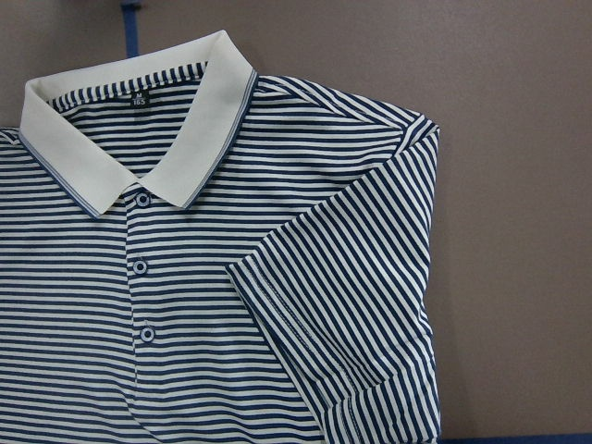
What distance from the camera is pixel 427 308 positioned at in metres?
0.292

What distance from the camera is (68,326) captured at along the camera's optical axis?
320 millimetres

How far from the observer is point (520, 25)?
0.954 ft

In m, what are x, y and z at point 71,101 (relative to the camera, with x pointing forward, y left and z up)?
(0.324, 0.171, 0.091)

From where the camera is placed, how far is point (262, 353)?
0.988ft

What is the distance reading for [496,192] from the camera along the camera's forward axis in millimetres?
288

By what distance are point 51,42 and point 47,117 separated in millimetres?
66

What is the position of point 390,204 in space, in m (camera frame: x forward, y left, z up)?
(0.284, -0.062, 0.010)

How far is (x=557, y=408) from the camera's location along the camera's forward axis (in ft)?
0.902

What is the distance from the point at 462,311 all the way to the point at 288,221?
134 millimetres

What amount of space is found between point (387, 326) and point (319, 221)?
0.083 m

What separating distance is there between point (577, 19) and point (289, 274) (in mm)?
260

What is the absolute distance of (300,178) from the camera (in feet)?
1.002

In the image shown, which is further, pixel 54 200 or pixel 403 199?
pixel 54 200

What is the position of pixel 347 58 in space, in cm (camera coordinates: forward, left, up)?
(30.7, -3.6, 11.6)

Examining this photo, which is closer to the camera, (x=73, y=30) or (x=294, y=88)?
(x=294, y=88)

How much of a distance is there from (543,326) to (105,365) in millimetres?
306

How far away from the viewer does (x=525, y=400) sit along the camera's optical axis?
0.913 ft

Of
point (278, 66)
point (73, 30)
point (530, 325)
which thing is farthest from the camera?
point (73, 30)

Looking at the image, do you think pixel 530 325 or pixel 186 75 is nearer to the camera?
pixel 530 325

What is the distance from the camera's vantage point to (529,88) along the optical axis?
28.8 cm

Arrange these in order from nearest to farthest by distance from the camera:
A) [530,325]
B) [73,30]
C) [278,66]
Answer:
1. [530,325]
2. [278,66]
3. [73,30]

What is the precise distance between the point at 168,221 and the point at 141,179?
0.124 ft
